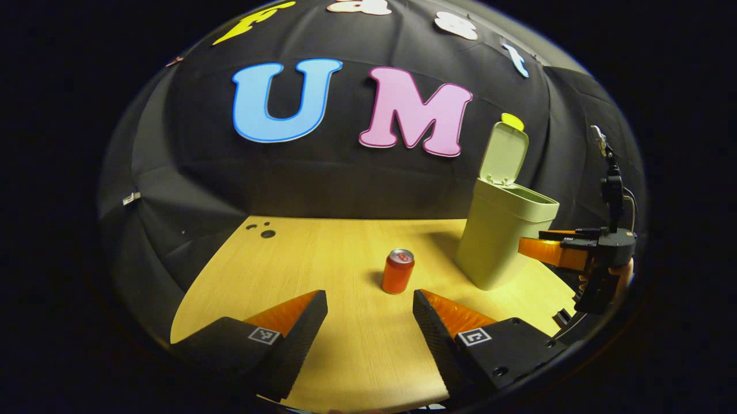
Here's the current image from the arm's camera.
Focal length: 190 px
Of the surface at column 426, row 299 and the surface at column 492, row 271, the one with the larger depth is the surface at column 492, row 271.
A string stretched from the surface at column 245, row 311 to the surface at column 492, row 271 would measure 22.4 inches.
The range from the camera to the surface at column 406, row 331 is 11.1 inches.
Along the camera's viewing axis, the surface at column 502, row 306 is 12.8 inches out.
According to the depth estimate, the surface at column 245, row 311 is 10.4 inches from the camera.
